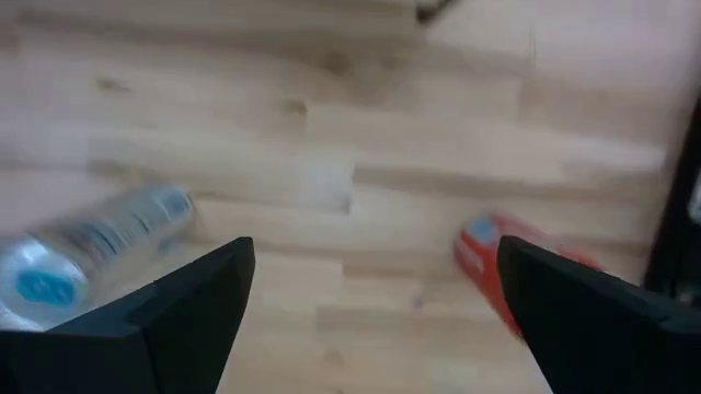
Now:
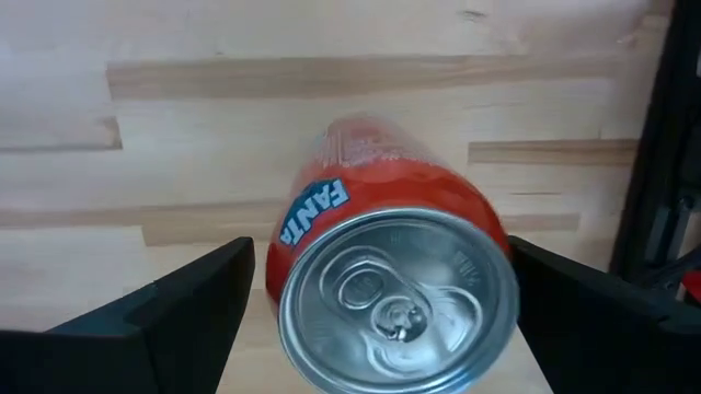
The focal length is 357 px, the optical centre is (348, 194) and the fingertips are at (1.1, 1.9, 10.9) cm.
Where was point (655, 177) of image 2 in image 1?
[663, 268]
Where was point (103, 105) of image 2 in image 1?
[345, 187]
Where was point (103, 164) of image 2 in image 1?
[334, 222]
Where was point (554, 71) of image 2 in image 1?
[608, 199]
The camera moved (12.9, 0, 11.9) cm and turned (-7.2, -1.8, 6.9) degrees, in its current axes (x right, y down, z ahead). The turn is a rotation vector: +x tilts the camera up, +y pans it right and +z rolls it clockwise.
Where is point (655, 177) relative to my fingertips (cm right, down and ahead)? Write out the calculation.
In image 1: (663, 268)
Lens distortion: small, but the parallax is too slight for a reliable depth
Depth by eye: about 19.0 cm
Right of the camera: about 16.6 cm
Down from the camera: about -0.9 cm
From the fingertips = (right, down, depth) - fingertips = (16.6, -0.9, 19.0) - (1.1, 1.9, 10.9) = (15.5, -2.8, 8.1) cm
Between the fingers? no
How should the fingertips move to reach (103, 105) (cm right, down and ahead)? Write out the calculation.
In image 1: (345, 187)
Lens distortion: small
Without the rotation = (345, 187) rotated by (7.2, 1.8, -6.9) degrees = (353, 142)
Shift in x = 353 - 103 = 250 px
Pixels from centre = 353 - 348 = 5 px
Depth = (focal length * move right - pixels from centre * move ahead) / shift = (357 * 12.9 - 5 * 11.9) / 250 = (4605.3 - 59.5) / 250 = 4545.8 / 250 = 18.2 cm
Right of the camera = (x - centre x) * depth / focal length = (103 - 348) * 18.2 / 357 = -12.5 cm
Down from the camera = (y - centre y) * depth / focal length = (105 - 194) * 18.2 / 357 = -4.5 cm
From the fingertips = (right, down, depth) - fingertips = (-12.5, -4.5, 18.2) - (1.1, 1.9, 10.9) = (-13.6, -6.4, 7.3) cm
Between the fingers? no
